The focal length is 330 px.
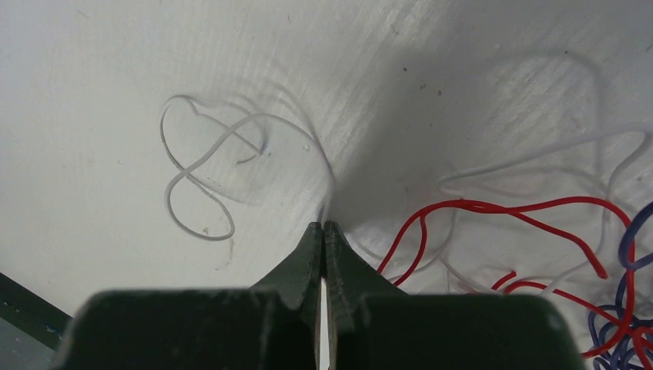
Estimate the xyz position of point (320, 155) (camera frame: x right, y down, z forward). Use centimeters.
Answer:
(-0.2, -1.1, 13.2)

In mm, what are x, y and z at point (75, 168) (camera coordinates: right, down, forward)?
(-147, -9, 193)

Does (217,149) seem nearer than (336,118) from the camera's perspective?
No

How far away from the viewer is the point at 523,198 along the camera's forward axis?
4.48 inches

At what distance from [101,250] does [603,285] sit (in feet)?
0.938

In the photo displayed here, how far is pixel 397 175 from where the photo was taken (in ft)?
0.412

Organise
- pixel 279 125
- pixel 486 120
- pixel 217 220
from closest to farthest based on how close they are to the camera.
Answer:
pixel 486 120 < pixel 279 125 < pixel 217 220

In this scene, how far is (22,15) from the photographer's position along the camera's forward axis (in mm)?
146

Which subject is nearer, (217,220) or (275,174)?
(275,174)

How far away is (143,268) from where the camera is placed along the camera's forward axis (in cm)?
22.6

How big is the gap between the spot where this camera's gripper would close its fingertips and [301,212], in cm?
1.1

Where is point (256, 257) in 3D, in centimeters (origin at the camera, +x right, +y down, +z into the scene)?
(-3.7, 4.0, 17.9)

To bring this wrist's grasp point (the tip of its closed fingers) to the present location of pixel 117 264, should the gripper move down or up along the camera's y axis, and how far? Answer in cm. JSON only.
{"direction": "down", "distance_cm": 4.1}

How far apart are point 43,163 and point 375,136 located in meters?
0.208

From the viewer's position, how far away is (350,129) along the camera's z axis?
122mm

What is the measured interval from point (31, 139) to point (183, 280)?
4.77 inches

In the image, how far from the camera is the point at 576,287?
12.4cm

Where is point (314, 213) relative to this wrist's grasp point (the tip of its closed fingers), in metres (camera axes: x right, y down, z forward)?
(-0.003, -0.005, 0.000)

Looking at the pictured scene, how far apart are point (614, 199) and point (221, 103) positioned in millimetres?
144

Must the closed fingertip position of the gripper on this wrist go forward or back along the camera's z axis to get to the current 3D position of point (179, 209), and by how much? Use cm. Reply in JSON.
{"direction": "forward", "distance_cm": 3.0}

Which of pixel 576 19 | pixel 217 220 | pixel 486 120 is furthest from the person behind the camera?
pixel 217 220

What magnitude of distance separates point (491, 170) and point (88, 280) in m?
0.304

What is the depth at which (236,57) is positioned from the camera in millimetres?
122

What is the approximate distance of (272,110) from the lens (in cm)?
12.9

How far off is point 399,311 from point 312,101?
101mm

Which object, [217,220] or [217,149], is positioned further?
[217,220]

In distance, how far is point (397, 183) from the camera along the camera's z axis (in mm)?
127
